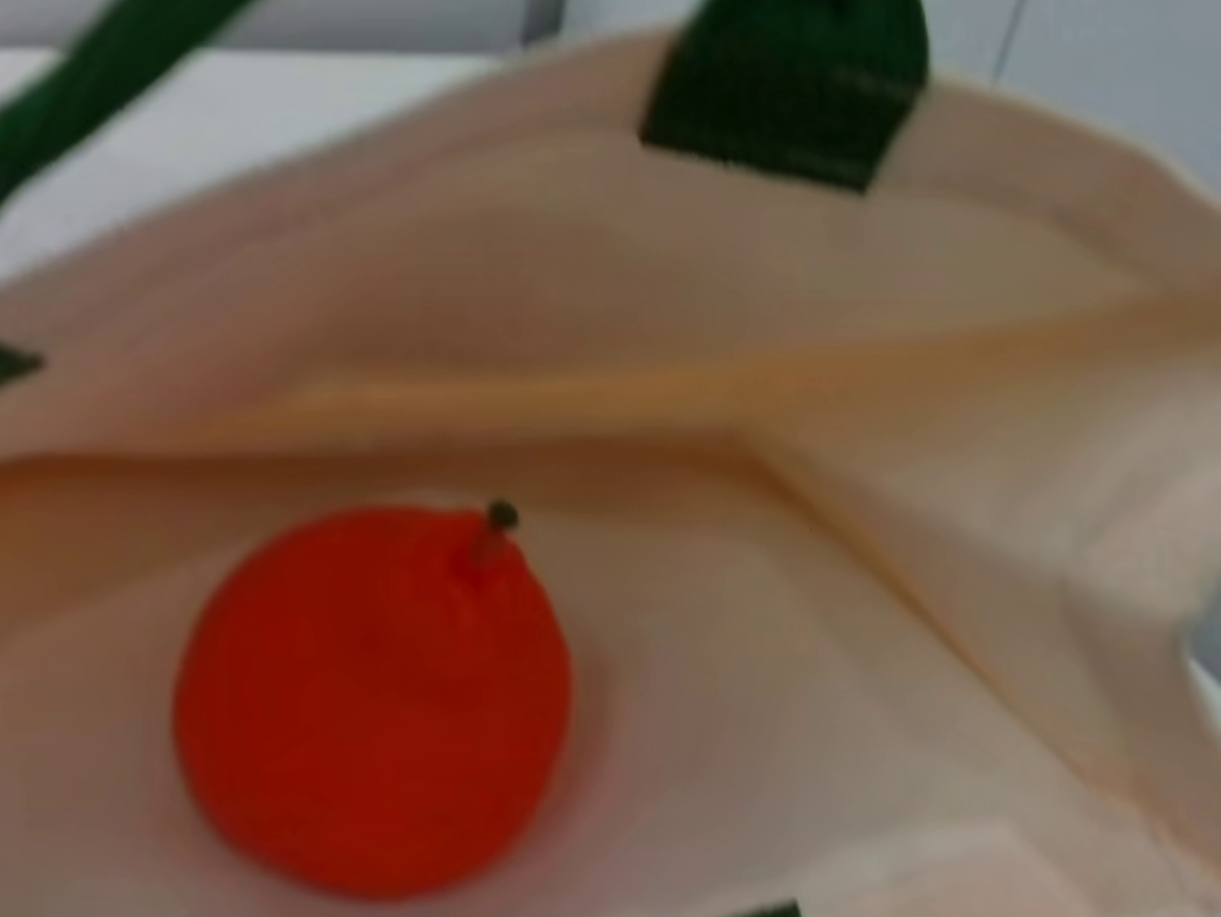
With the gripper opened to 21 cm, will the orange located at 371,701 fit between the fingers?
yes
The orange located at 371,701 — depth? Reply in plain English.
The distance from the camera to the orange located at 371,701 is 25.9 cm.
